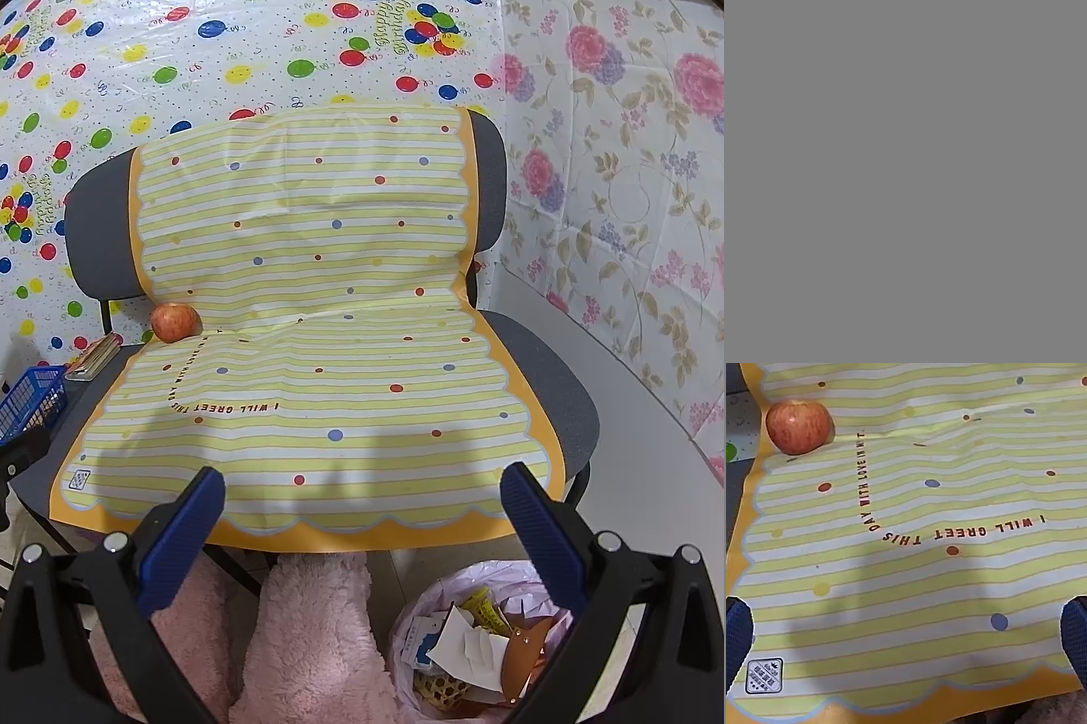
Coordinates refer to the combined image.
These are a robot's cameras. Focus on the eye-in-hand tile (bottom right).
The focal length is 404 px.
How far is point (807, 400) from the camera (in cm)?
50.6
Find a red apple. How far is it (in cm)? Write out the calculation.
Position in the image: (800, 426)
Edges: (767, 434), (832, 420)
Size in pixels = sqrt((832 - 767)**2 + (434 - 420)**2) = 66 px
Real size ~ 8.3 cm
Depth = focal length * real size / size in pixels = 404 * 8.3 / 66 = 50.8 cm
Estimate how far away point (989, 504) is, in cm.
36.7
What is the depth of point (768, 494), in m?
0.43
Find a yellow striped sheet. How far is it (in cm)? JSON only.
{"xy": [934, 504], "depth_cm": 37.0}
